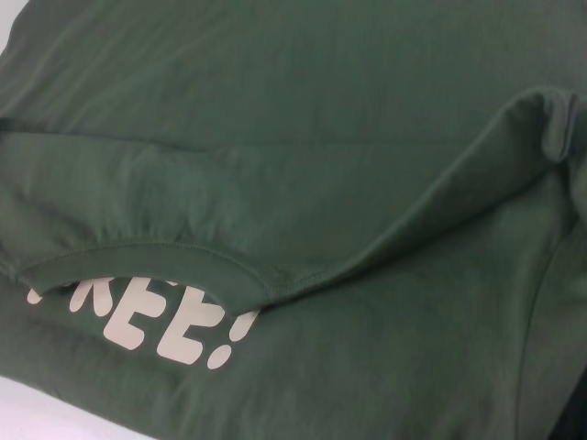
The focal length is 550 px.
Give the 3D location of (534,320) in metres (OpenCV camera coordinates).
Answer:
(0.086, 0.036, 0.205)

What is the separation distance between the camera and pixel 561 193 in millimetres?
214

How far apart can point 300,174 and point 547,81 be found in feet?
0.40

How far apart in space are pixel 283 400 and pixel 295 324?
3.3 cm

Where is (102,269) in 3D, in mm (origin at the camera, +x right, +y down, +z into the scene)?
(-114, 28, 323)

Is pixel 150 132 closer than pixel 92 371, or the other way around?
pixel 92 371

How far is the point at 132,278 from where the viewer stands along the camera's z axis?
30.9 cm

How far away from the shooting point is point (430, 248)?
0.769 feet

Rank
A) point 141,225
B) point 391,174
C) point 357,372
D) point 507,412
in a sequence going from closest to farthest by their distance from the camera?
point 507,412 < point 357,372 < point 391,174 < point 141,225

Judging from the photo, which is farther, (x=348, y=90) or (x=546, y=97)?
(x=348, y=90)

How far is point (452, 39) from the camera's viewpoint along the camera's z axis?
0.28 m

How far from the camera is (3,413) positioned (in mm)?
307

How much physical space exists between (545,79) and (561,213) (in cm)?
7.3

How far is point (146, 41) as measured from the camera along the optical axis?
41.5 cm

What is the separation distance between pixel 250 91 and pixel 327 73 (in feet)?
0.17

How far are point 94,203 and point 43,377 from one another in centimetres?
10.9

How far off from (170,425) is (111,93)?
0.815 feet

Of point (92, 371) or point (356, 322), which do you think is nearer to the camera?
point (356, 322)

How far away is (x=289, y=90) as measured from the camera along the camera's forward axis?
1.058 ft

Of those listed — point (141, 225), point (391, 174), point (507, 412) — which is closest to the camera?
point (507, 412)

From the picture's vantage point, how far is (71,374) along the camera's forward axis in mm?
298

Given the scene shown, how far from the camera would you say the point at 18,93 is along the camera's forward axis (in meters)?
0.46

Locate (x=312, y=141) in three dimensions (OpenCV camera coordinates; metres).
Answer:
(0.007, -0.043, 0.297)
